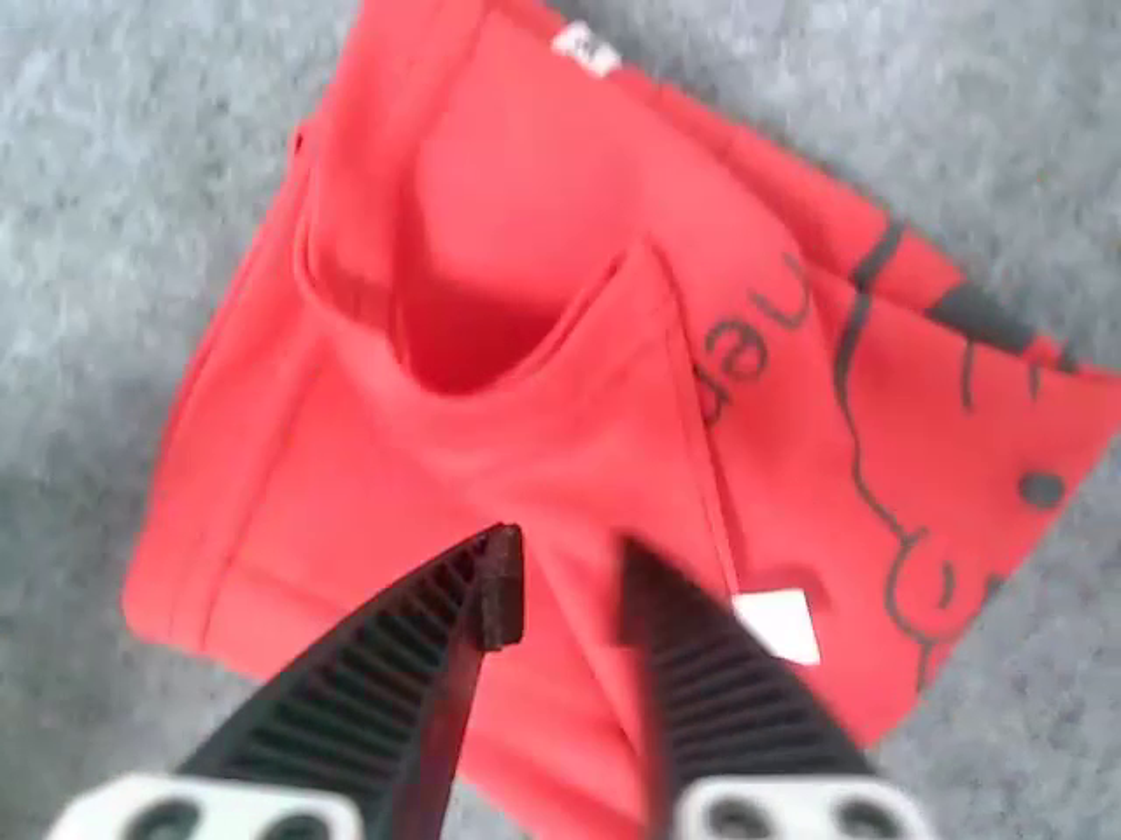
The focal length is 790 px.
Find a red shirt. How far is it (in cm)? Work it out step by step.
Position in the image: (526, 333)
Edge pixels: (239, 267), (958, 638)
Span in the image = sqrt((958 - 239)^2 + (638 - 267)^2) = 809 px
Physical span ≈ 18.1 cm
Depth = focal length * physical span / span in the image = 790 * 18.1 / 809 = 17.7 cm
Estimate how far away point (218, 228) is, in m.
0.17
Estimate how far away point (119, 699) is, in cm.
20.2
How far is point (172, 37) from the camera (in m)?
0.16
